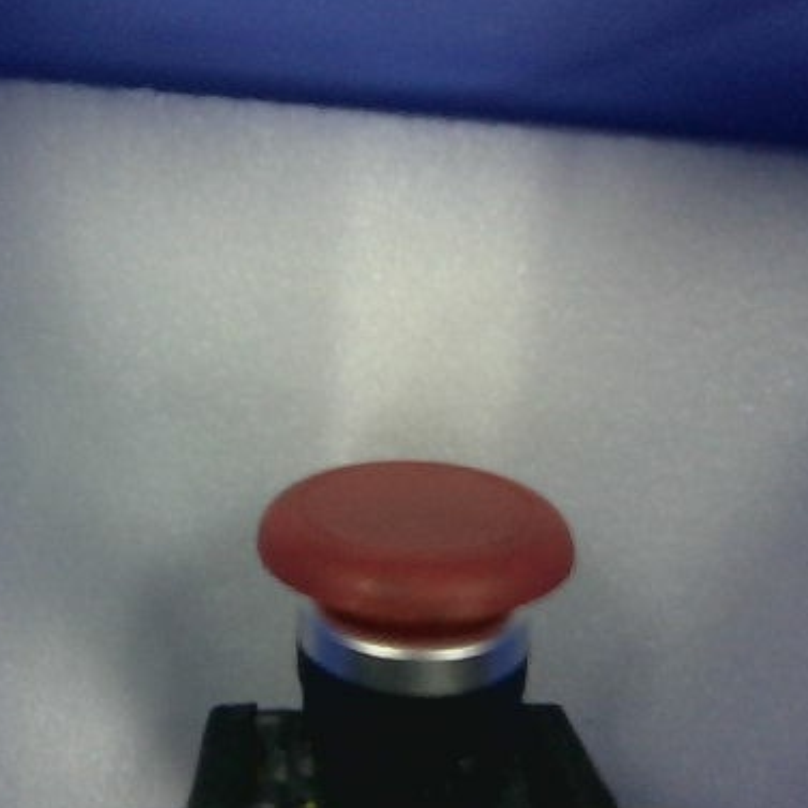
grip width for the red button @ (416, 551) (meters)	0.039
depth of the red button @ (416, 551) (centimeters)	12.0
